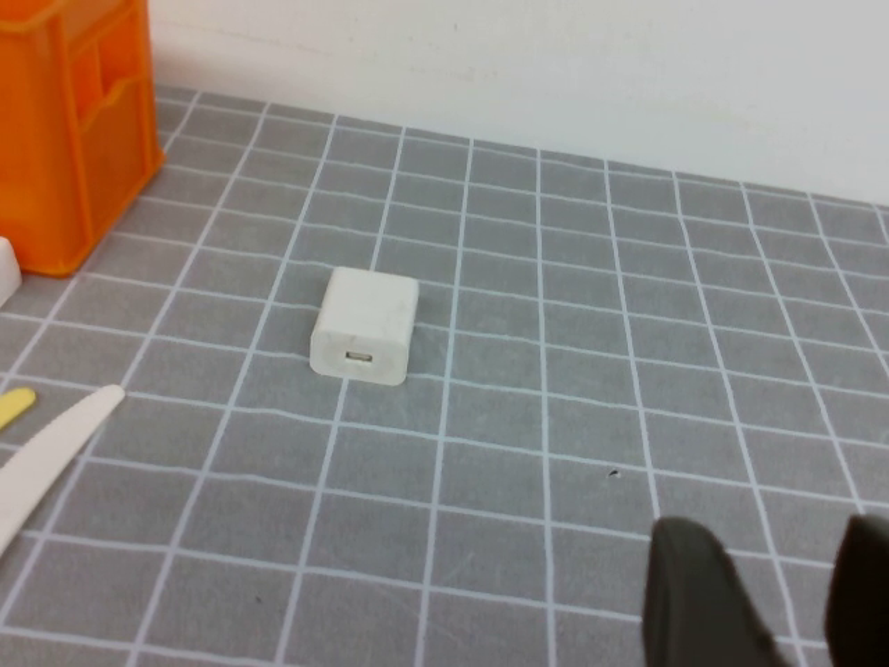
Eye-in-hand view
The white block width? Round it. Tell me briefly.
Close to 4 centimeters.

From the camera, how far is the white block? Round it. Tell me briefly.
39 centimeters or so.

